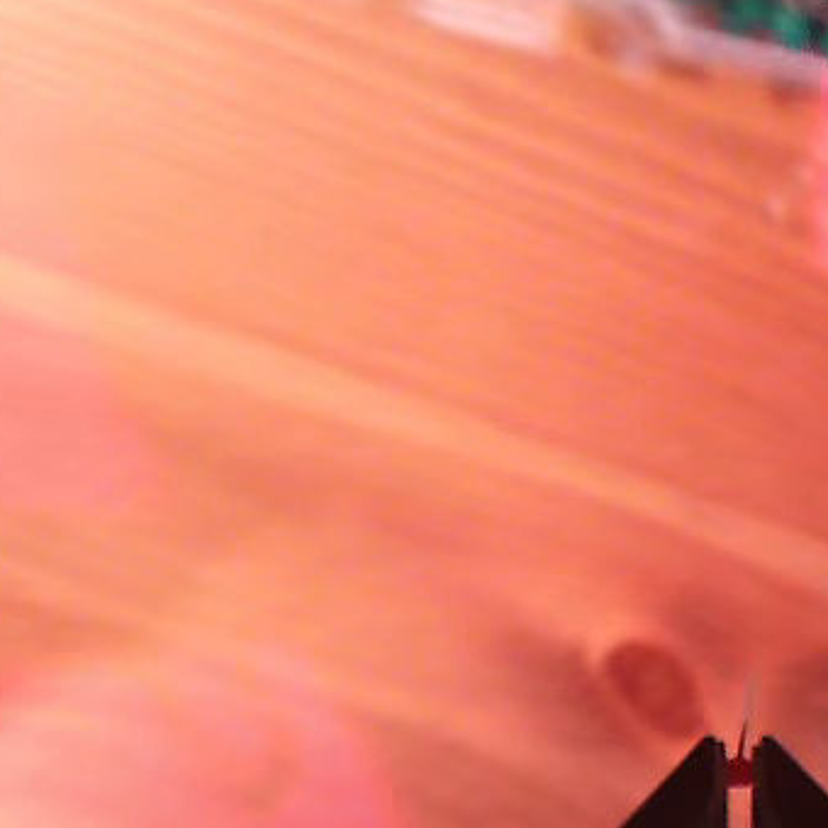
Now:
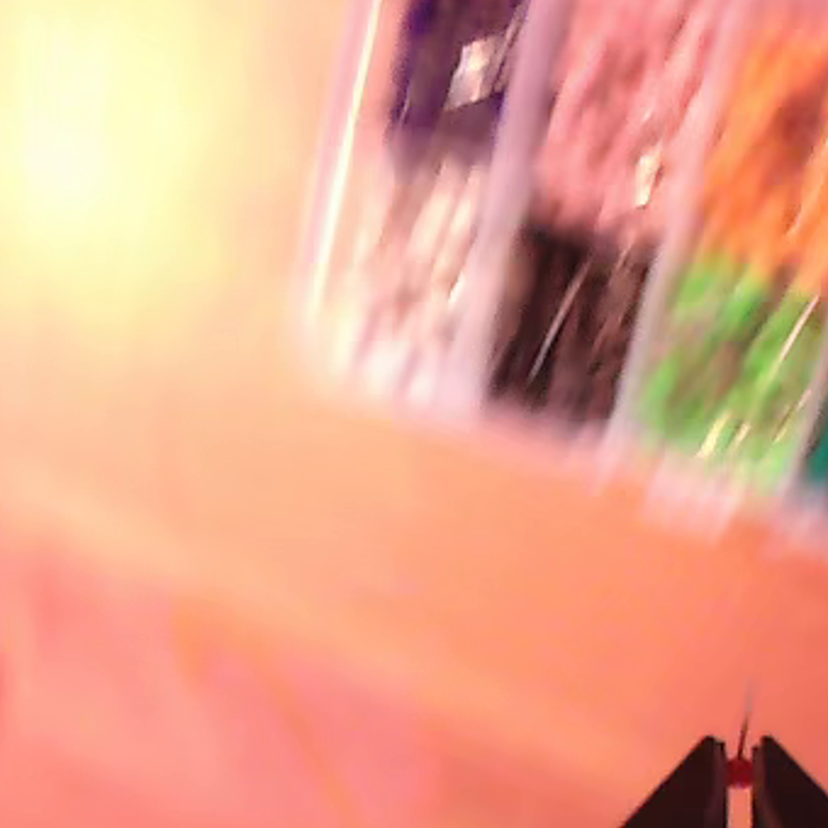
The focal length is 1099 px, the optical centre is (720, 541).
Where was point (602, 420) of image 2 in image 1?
out of view
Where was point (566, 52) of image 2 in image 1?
out of view
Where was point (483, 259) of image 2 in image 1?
out of view
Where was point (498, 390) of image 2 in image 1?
out of view
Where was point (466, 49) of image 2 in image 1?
out of view
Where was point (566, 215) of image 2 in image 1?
out of view
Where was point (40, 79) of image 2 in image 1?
out of view
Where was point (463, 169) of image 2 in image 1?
out of view
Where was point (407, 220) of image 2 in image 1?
out of view
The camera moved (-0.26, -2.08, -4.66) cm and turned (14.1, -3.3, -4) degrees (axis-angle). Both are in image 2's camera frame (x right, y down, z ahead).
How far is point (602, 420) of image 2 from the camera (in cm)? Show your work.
Same point in image 1: out of view, so can't triangulate
Depth ≈ 16.3 cm
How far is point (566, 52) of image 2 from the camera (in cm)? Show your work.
Same point in image 1: out of view, so can't triangulate
Depth ≈ 15.7 cm
